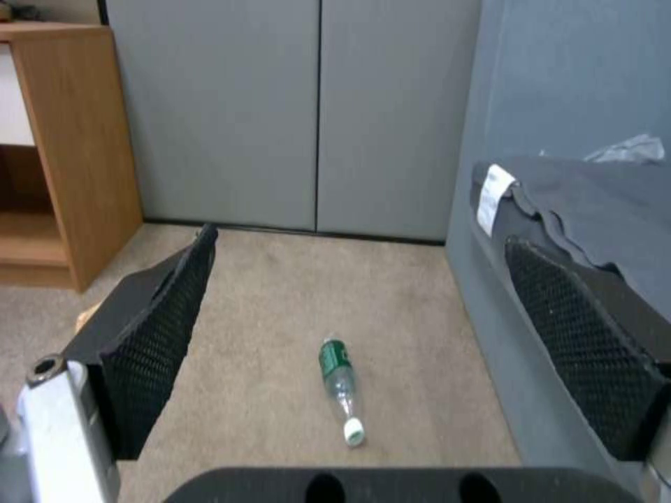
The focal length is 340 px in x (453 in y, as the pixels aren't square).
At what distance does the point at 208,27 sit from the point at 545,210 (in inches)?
33.85

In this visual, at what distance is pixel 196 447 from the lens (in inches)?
21.43

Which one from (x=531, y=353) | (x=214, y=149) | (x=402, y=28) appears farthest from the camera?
(x=214, y=149)

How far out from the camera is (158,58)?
0.926m

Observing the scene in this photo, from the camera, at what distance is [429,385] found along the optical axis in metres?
0.659

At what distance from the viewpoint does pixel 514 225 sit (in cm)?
52.7

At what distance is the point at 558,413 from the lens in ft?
1.489

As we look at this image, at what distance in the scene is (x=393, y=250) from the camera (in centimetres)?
104.6

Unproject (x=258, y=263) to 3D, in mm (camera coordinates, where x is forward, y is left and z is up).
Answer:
(953, 216, -18)

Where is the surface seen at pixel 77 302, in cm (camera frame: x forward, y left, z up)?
(80.4, 61.4, -8.5)

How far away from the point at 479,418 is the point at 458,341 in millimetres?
167

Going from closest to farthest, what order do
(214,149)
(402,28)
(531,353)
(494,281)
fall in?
(531,353) < (494,281) < (402,28) < (214,149)

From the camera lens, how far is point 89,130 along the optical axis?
0.831 meters

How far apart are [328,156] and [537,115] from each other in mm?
530

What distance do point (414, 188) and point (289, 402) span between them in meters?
0.621

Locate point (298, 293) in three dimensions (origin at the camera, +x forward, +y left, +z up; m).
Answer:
(0.863, 0.096, -0.073)

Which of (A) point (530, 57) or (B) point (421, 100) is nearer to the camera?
(A) point (530, 57)

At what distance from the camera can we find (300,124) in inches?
38.23

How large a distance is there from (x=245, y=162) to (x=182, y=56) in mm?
268

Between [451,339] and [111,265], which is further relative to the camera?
[111,265]

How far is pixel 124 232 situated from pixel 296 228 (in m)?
0.505

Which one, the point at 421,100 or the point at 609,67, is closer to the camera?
the point at 609,67

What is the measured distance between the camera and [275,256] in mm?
982
